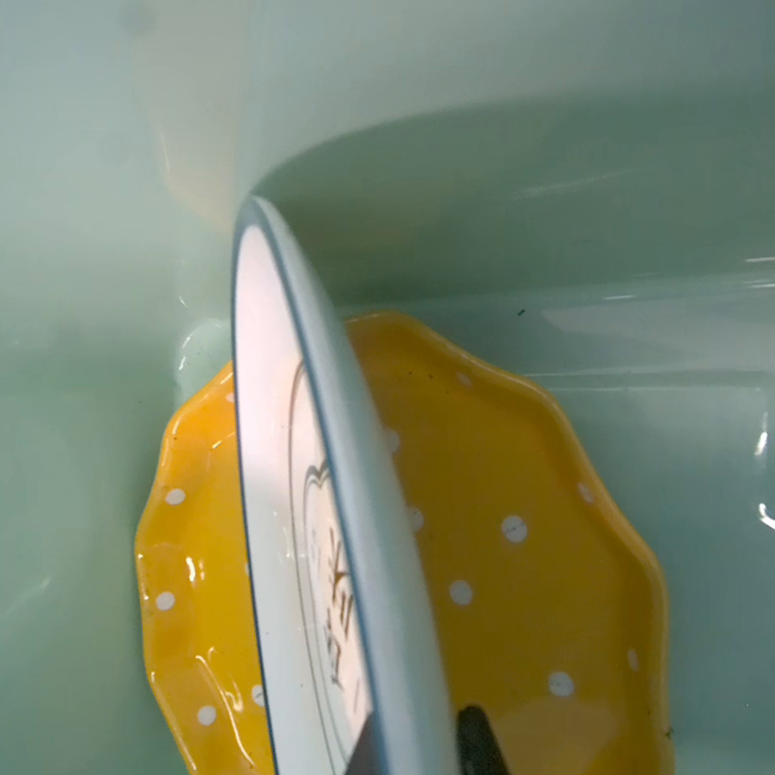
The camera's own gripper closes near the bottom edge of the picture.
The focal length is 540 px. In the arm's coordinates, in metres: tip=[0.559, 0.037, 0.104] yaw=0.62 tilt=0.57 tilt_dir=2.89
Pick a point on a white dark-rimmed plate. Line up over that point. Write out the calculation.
White dark-rimmed plate: at (273, 465)
Where the gripper would land: (509, 591)
Gap right in the image ~ -0.062 m
Gap up in the image ~ 0.039 m
Image right, in the arm's axes = (cos(yaw), sin(yaw)) = (cos(0.62), sin(0.62)) = (0.814, 0.581)
Image up, in the arm's axes = (-sin(yaw), cos(yaw)) = (-0.581, 0.814)
Move = gap right * image right + gap up * image up = -0.062 * (0.814, 0.581) + 0.039 * (-0.581, 0.814) = (-0.073, -0.004) m
Goal = tip + move = (0.559, 0.037) + (-0.073, -0.004) = (0.486, 0.033) m
Length of the move = sqrt((-0.073)**2 + (-0.004)**2) = 0.073 m
Lined up already (within 0.02 m)? 0.073 >= 0.02, so no
